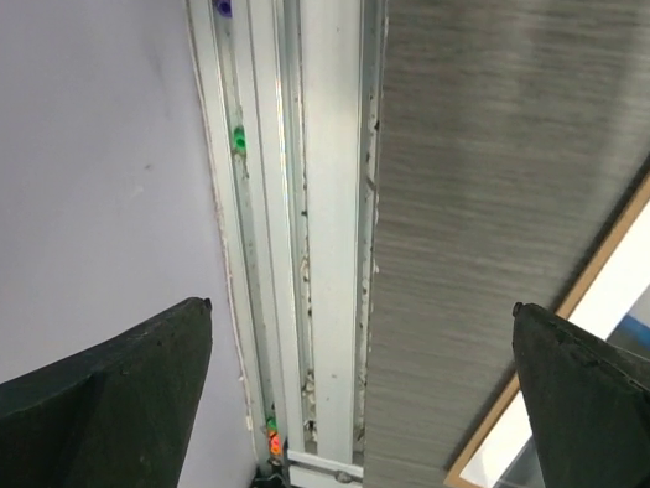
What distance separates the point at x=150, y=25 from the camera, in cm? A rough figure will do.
20 centimeters
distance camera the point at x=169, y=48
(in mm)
214 millimeters
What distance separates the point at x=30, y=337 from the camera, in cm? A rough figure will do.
17 centimeters
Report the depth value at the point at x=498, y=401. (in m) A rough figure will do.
0.22 meters
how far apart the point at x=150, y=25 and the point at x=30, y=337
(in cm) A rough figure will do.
12 centimeters
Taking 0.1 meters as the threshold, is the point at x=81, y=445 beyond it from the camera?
No
